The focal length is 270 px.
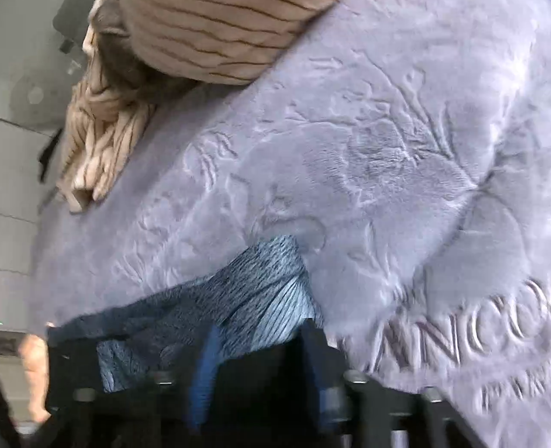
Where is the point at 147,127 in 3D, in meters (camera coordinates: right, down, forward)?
(-0.175, -0.141, 0.327)

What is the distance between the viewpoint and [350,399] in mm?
61

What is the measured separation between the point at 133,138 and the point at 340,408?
1.272 ft

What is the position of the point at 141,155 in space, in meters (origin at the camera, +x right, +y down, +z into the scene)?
(-0.178, -0.099, 0.320)

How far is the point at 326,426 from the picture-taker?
0.178 feet

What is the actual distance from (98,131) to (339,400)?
18.68 inches

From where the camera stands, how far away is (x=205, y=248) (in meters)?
0.239

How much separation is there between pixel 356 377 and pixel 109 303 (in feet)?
1.236

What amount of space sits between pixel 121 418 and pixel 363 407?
0.212ft

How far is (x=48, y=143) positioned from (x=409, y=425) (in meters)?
2.389

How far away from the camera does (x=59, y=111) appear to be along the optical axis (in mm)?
1387

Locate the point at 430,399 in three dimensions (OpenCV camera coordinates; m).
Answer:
(0.048, 0.049, 0.056)

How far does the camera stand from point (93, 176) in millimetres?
337

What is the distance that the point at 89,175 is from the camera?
33.7 cm

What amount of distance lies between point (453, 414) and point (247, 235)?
0.616 feet

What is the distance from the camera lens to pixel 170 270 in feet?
0.854

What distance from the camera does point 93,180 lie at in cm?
33.8

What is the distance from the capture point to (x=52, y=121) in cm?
141.0
